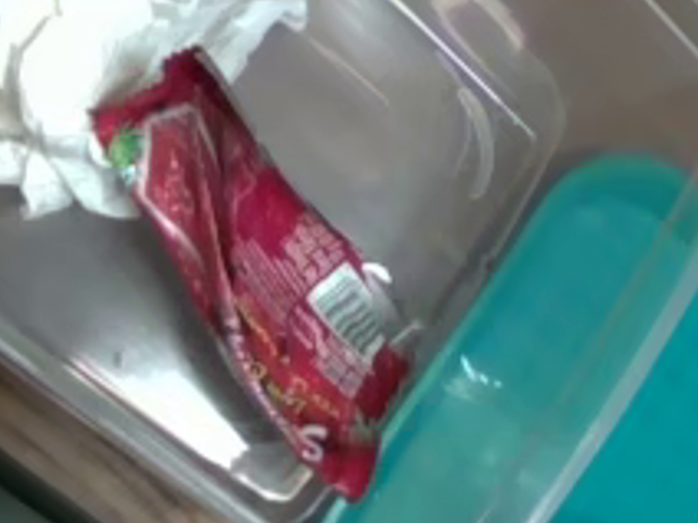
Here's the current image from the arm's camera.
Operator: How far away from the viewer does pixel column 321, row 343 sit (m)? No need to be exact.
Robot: 0.33 metres
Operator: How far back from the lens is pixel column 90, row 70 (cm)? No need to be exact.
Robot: 27 centimetres
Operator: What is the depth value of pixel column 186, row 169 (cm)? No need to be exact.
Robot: 28 centimetres
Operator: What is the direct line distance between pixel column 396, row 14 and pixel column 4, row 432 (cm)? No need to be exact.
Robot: 19 centimetres
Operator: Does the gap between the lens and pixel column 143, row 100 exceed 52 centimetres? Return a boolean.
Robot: false
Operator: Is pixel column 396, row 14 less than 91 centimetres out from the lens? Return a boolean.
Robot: true
